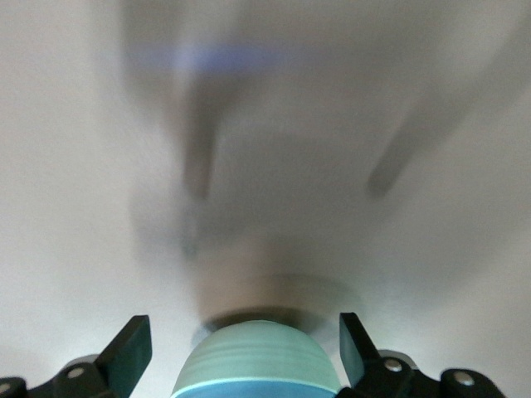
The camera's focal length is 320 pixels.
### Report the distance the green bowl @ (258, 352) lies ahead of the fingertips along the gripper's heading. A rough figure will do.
1 centimeter

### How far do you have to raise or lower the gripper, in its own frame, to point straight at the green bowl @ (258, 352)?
25 mm down

